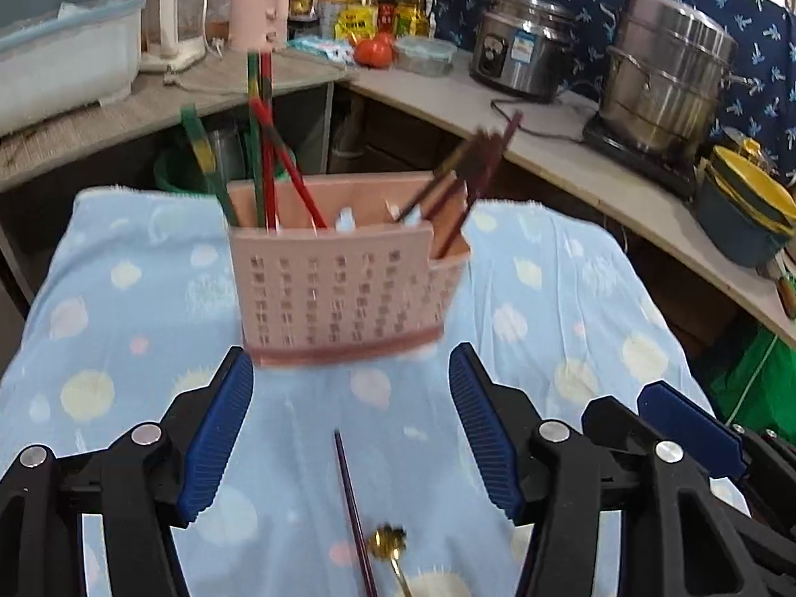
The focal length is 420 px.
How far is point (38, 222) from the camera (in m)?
0.714
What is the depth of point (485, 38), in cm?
89.4
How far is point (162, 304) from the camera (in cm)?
37.4
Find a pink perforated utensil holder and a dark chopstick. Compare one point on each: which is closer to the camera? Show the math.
Pink perforated utensil holder: pixel (319, 296), depth: about 29.7 cm
Dark chopstick: pixel (346, 478), depth: about 26.9 cm
Compare the depths: 26.9 < 29.7
Closer: dark chopstick
